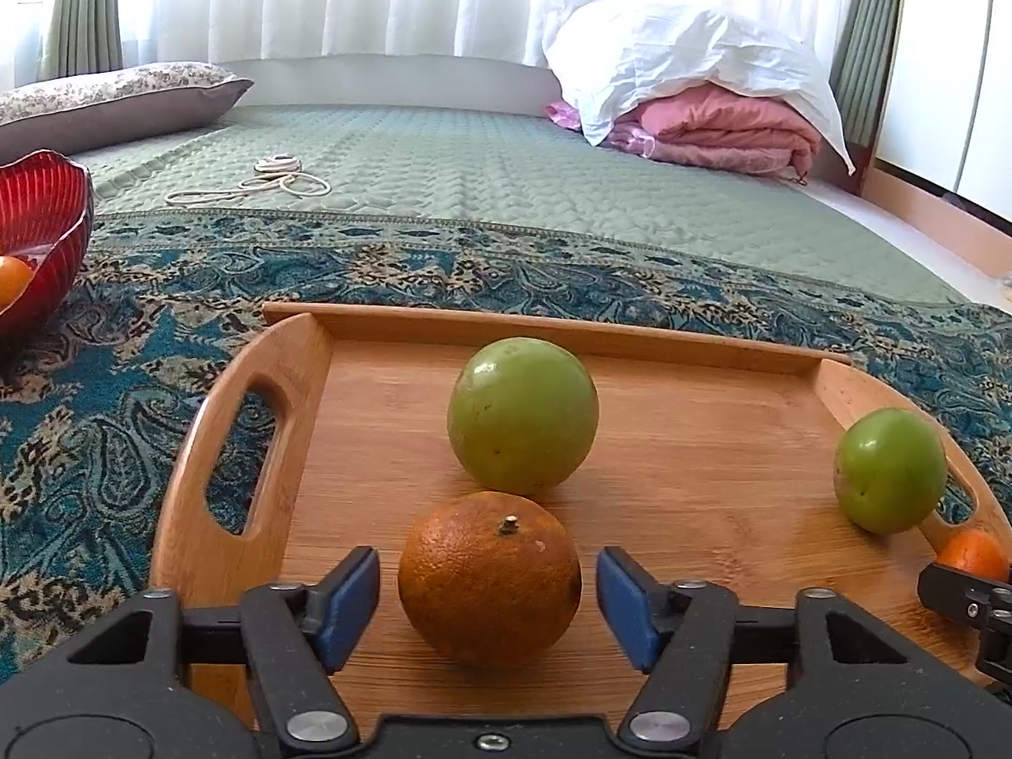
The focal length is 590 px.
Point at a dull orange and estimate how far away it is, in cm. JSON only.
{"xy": [489, 588], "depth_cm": 14.6}
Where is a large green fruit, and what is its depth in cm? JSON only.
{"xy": [522, 414], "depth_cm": 20.4}
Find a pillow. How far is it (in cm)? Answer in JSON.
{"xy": [95, 106], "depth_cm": 84.3}
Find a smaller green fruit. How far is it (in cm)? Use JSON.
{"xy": [888, 470], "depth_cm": 21.1}
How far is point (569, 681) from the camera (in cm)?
16.8
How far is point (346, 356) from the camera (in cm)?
30.1
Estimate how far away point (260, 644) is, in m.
0.079
